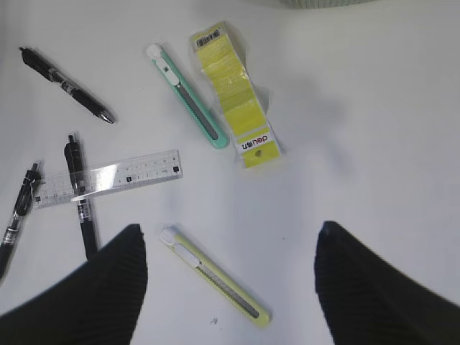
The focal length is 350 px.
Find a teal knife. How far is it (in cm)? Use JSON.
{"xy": [185, 97], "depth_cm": 35.0}
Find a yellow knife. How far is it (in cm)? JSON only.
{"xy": [215, 276], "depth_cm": 33.2}
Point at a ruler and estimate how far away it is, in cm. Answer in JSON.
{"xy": [107, 177], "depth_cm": 36.8}
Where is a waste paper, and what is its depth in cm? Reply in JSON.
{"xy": [233, 97], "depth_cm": 33.9}
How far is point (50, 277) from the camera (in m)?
0.379
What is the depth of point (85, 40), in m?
0.390
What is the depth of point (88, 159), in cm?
37.9
